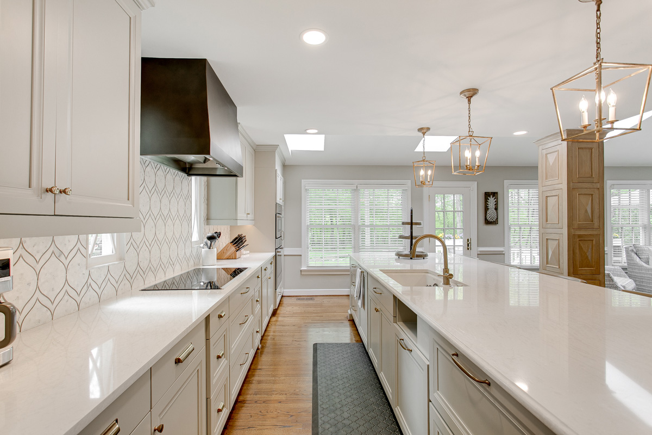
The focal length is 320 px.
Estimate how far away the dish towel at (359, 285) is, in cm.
303.9
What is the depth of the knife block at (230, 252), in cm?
352.7
